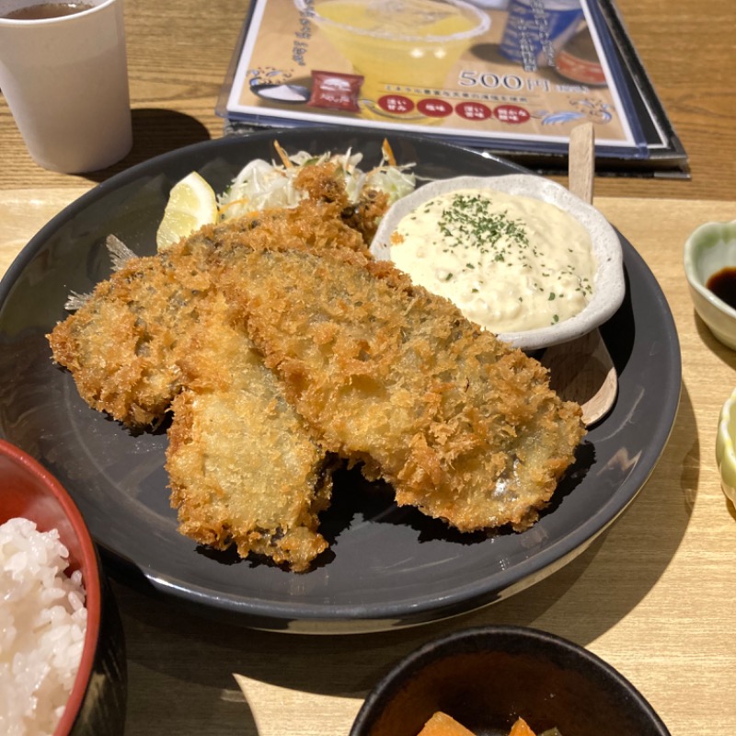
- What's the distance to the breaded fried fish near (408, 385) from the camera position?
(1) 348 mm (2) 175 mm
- 1
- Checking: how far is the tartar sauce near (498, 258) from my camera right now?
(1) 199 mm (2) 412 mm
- 2
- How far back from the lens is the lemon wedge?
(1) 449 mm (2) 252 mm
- 1
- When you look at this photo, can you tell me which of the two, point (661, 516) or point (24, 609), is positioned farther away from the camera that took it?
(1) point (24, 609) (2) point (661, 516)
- 2
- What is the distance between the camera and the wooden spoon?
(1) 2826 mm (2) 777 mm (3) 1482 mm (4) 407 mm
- 4
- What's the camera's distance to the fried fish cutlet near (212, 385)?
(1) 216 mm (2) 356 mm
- 2
